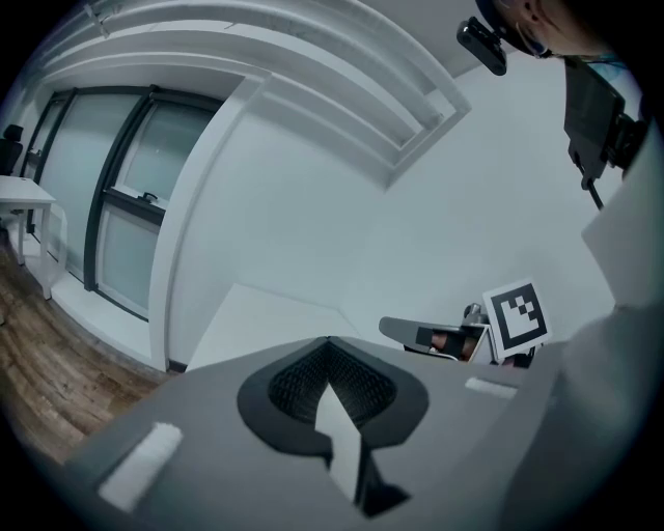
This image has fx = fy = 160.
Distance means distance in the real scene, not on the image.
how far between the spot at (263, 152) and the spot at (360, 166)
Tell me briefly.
About 53.8 centimeters apart.
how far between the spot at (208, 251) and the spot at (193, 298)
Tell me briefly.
About 26.1 centimeters apart.
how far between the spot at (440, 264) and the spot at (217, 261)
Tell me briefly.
About 95.2 centimeters apart.
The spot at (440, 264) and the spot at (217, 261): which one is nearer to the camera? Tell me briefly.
The spot at (440, 264), by the look of it.
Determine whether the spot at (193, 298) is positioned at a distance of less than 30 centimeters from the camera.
No.
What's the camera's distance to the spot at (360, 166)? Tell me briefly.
I'd say 82.4 centimeters.
